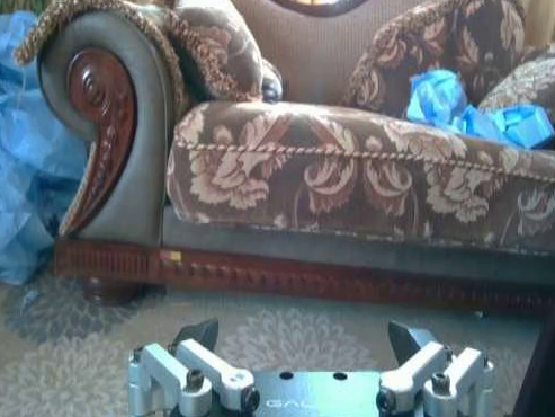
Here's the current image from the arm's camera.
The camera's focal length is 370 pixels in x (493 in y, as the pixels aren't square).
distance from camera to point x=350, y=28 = 176 cm
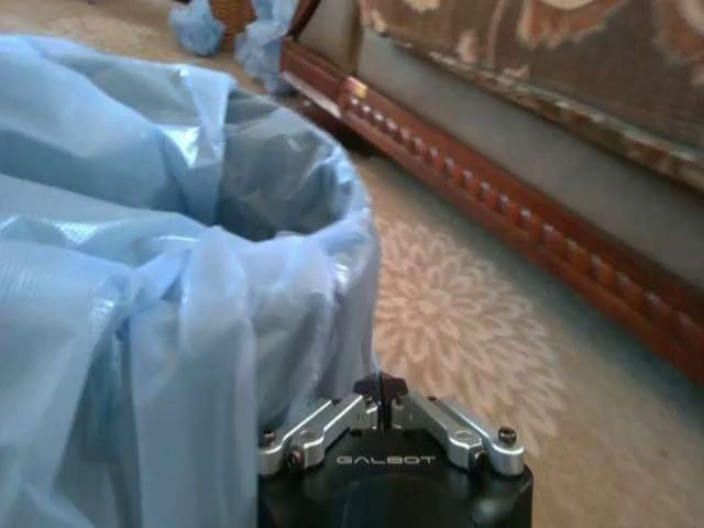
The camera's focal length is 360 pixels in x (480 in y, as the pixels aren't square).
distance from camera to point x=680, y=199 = 47 cm
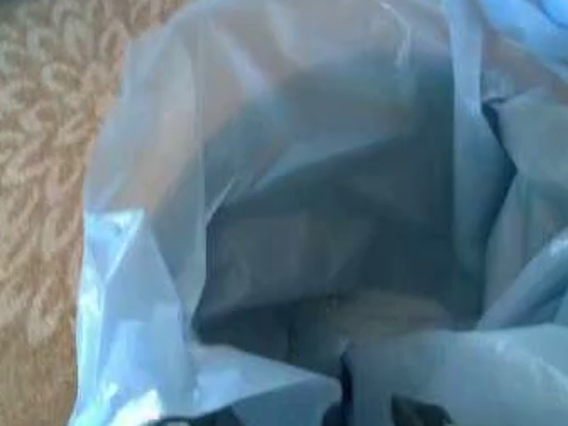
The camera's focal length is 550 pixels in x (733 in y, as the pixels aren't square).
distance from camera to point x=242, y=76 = 23 cm
